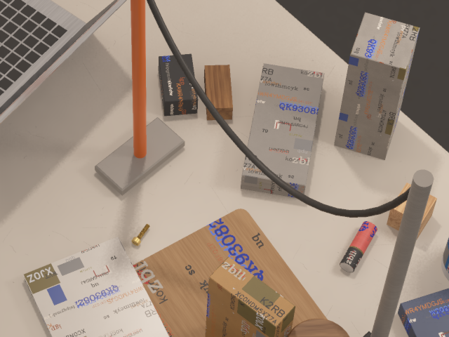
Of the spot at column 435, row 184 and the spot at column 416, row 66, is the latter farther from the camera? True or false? true
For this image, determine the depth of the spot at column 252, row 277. Around 1.83 metres.
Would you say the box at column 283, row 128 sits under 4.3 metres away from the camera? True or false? true
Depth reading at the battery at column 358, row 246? Approximately 2.03 metres.
